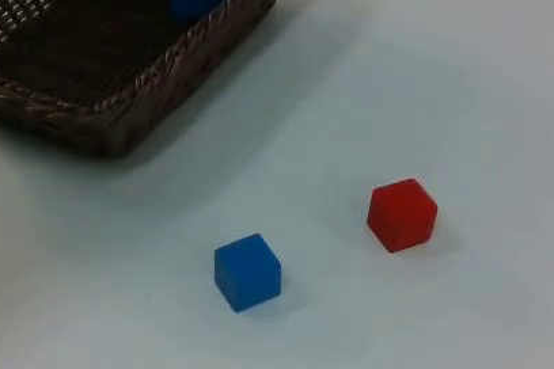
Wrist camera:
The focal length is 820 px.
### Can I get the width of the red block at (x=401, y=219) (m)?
About 0.042 m.

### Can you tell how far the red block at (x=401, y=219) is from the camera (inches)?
It's 19.0 in away.

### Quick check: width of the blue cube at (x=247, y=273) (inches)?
About 1.5 in.

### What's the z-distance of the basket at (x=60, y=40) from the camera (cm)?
Estimated at 64.5 cm.

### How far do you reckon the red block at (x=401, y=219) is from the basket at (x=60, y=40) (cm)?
About 30.8 cm apart.

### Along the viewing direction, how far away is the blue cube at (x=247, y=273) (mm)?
Depth: 460 mm.

